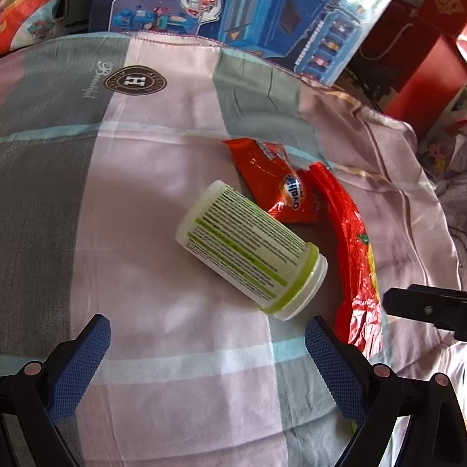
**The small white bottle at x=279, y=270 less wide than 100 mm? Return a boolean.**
true

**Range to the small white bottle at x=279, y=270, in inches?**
Roughly 5.3 in from the viewpoint.

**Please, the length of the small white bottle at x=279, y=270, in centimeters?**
8.7 cm end to end.

